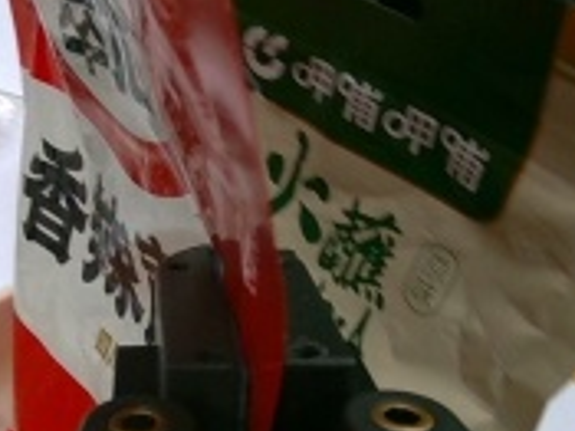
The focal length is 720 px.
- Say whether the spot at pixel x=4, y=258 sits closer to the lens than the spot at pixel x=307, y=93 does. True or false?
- false
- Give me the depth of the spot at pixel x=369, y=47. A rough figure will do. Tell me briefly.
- 145 mm or so.
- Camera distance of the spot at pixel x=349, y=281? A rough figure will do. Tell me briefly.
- 170 mm.
